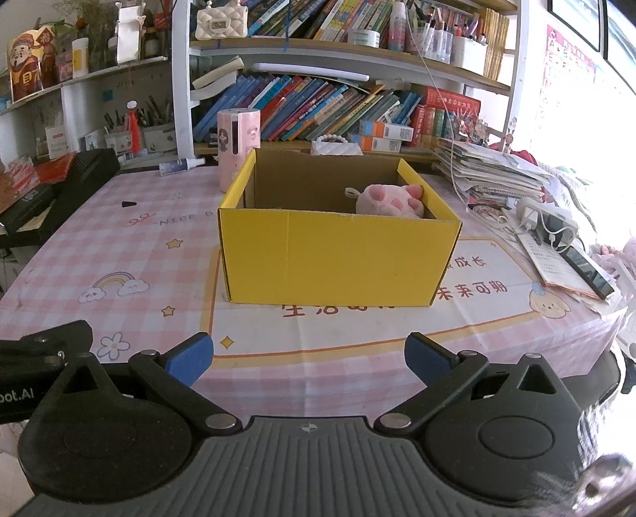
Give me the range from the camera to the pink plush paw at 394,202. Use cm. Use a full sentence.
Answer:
In this image, the depth of the pink plush paw at 394,202 is roughly 33.8 centimetres.
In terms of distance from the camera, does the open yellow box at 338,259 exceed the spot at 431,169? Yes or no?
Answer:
no
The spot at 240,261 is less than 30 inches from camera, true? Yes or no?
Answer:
yes
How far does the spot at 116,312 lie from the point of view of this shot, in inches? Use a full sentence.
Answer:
Measured from the camera, the spot at 116,312 is 11.9 inches away.
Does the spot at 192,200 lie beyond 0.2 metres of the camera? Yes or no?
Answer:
yes
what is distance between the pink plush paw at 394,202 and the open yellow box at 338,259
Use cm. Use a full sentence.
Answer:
A string stretched from the pink plush paw at 394,202 to the open yellow box at 338,259 would measure 10.5 centimetres.
